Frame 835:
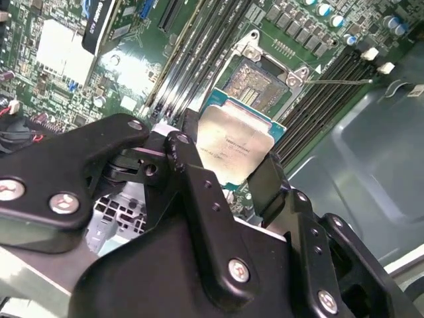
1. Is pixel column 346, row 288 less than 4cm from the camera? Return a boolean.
false
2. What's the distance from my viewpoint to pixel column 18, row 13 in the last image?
about 21.8cm
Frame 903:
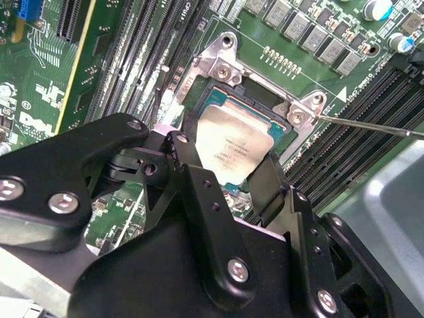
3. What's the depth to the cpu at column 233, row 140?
about 14.3cm
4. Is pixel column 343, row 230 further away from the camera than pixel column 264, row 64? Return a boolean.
false
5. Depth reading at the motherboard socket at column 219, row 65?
about 12.9cm
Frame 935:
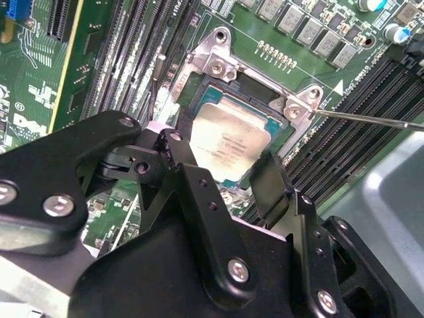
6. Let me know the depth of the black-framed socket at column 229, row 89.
about 13.6cm
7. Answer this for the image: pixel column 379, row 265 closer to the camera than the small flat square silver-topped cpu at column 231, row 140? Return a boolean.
true
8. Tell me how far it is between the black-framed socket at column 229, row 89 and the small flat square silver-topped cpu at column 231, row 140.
about 2.8cm
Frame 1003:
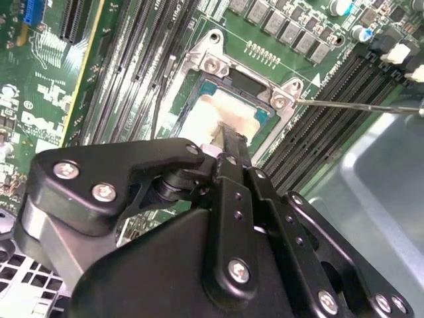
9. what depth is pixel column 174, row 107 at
about 16.3cm
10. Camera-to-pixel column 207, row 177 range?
about 11.0cm
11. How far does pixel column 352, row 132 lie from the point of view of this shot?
about 17.6cm
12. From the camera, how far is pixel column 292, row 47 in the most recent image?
about 14.4cm
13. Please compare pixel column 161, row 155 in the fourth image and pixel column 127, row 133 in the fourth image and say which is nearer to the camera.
pixel column 161, row 155 in the fourth image
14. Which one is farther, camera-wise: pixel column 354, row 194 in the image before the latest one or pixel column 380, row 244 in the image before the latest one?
pixel column 354, row 194 in the image before the latest one
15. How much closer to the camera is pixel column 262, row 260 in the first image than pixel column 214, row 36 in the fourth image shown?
6.5cm
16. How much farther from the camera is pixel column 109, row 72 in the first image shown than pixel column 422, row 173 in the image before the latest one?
10.5cm
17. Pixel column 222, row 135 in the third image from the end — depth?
about 14.1cm
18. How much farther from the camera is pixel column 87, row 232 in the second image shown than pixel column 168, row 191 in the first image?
11.1cm
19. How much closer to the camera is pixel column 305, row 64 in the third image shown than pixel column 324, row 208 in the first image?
9.7cm
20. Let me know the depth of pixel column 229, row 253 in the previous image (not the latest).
about 6.5cm
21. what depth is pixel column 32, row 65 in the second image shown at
about 13.8cm
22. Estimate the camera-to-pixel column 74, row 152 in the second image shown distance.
about 7.6cm
